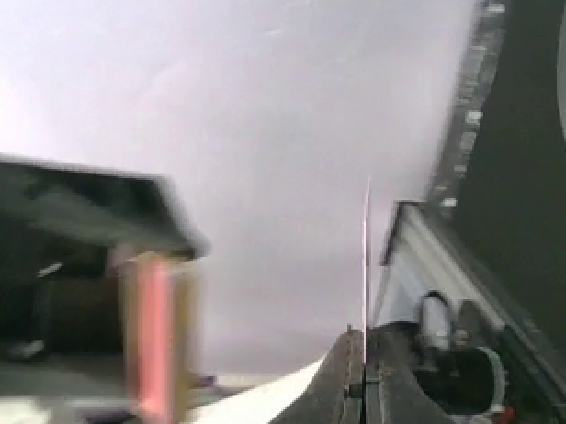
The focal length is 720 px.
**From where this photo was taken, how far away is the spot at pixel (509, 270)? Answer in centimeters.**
Approximately 66.7 cm

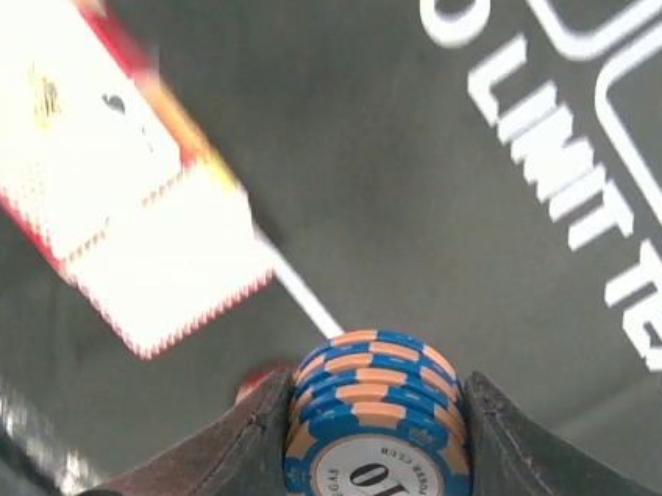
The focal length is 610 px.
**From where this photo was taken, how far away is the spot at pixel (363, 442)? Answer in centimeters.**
Approximately 11.8 cm

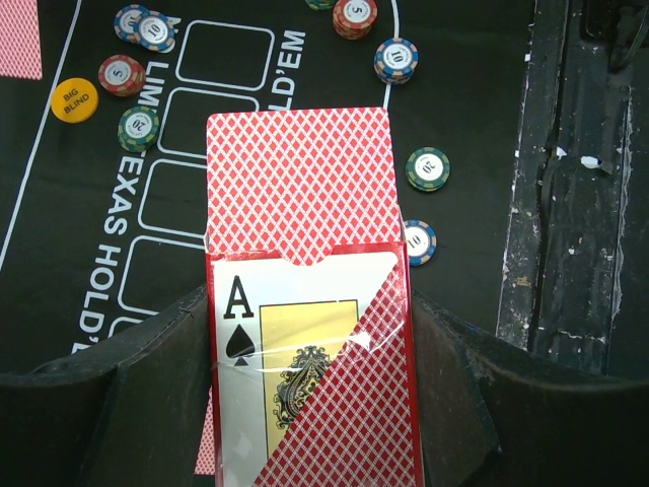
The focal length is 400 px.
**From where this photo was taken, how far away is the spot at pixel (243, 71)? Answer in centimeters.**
Approximately 40.7 cm

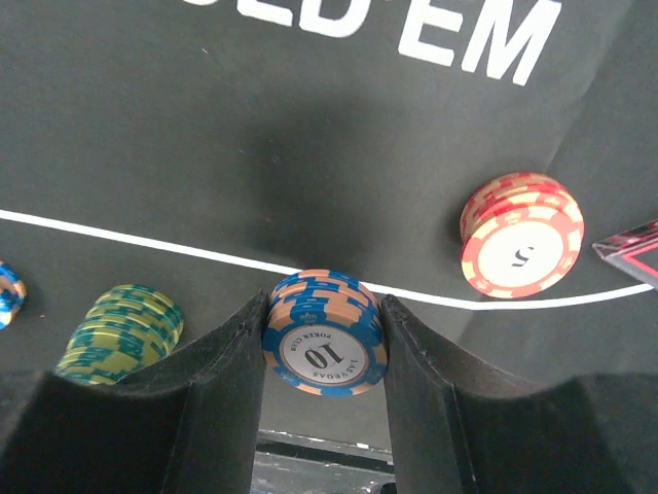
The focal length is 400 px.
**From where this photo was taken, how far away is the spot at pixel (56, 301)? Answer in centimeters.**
Approximately 19.6 cm

